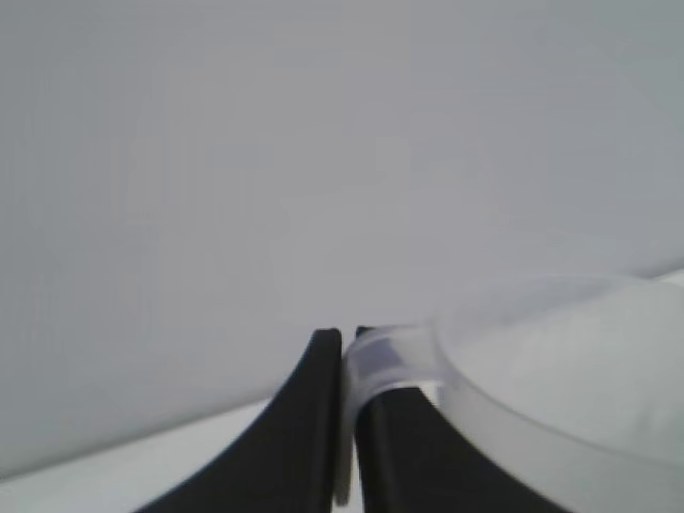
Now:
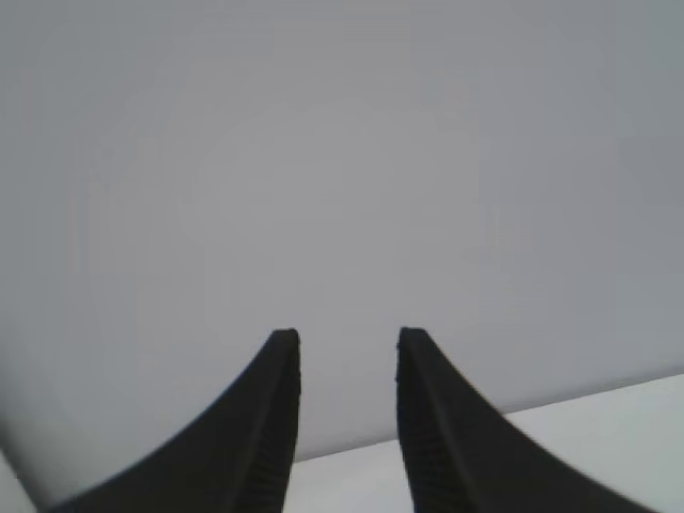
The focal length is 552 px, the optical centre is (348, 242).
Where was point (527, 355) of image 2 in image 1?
[297, 248]
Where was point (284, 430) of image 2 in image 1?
on the gripper
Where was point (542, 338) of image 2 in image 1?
[315, 222]
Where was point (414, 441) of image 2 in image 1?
on the gripper
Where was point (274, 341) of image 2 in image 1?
on the gripper
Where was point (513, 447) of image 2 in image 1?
on the gripper
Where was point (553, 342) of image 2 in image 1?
[330, 227]
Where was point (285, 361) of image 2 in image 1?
on the gripper
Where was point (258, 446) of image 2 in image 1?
on the gripper
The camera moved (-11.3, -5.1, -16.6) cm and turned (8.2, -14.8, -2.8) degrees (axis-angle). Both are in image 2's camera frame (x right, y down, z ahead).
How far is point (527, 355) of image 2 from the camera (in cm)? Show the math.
Same point in image 1: (297, 248)
Lens distortion: small
Without the rotation = (297, 248) rotated by (-8.2, 14.8, 2.8) degrees = (439, 330)
Shift in x = 439 - 527 = -88 px
Pixels from centre = 439 - 348 = 91 px
Depth = (focal length · move right - pixels from centre · move ahead) / shift = (552 · (-11.3) - 91 · (-16.6)) / (-88) = (-6237.6 - (-1510.6)) / (-88) = -4727 / (-88) = 53.7 cm
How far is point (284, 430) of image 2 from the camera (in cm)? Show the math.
Same point in image 1: it moves with the camera, so can't triangulate
Estimated depth ≈ 10.0 cm
